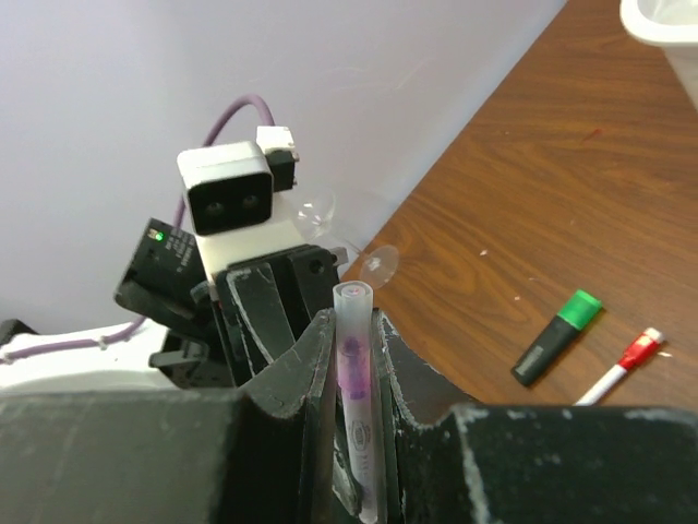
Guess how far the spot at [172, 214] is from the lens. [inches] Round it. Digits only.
25
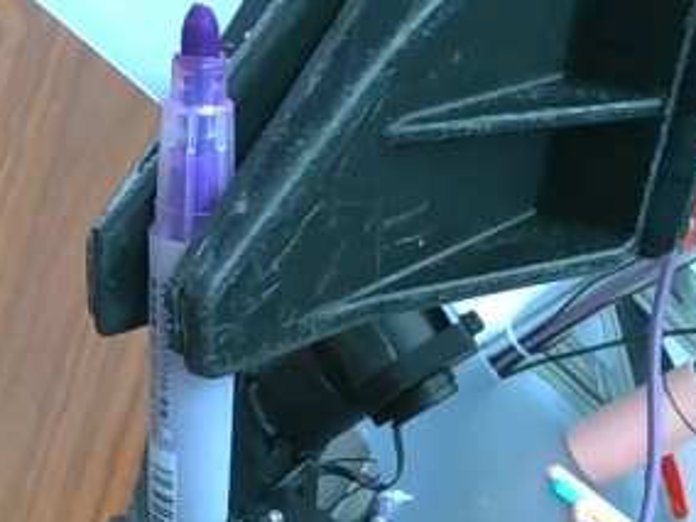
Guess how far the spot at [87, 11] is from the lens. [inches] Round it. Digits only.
30
